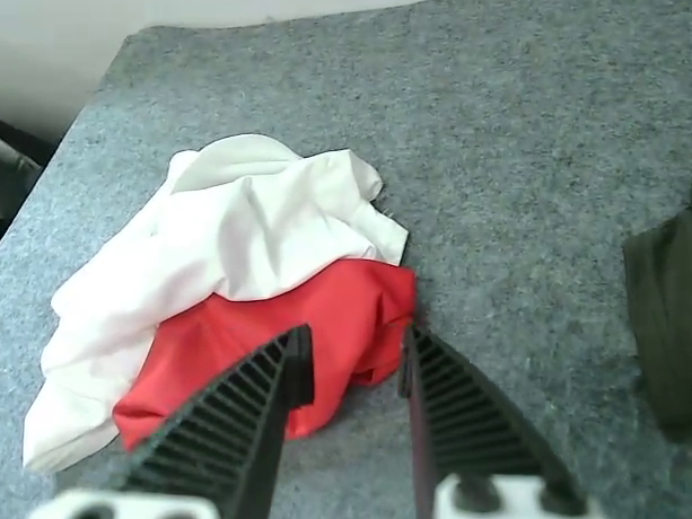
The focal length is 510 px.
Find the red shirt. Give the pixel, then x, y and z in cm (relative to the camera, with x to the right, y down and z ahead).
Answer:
(242,324), at (-6.2, 3.9, 30.4)

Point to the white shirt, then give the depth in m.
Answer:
(230, 232), 0.311 m

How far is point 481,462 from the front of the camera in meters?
0.086

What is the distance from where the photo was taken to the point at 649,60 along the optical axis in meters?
0.384

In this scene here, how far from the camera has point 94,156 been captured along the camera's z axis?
49.9cm

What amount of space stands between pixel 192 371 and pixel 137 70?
1.318ft

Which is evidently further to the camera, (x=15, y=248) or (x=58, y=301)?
(x=15, y=248)

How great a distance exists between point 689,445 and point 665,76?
0.863ft

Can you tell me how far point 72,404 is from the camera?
317 millimetres

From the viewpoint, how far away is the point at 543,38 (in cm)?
42.4

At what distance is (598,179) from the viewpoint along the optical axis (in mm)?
343

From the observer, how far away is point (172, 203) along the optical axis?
338mm

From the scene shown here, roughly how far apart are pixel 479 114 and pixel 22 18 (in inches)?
22.46

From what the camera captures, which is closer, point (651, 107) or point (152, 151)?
point (651, 107)

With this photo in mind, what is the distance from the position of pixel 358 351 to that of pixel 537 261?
5.23 inches

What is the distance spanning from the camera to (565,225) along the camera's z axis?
0.332 m

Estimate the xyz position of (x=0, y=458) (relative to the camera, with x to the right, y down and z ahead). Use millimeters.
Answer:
(-237, 137, 348)

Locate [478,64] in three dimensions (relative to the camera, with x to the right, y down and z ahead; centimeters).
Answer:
(11.1, -16.3, 42.8)

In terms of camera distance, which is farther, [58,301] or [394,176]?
[394,176]
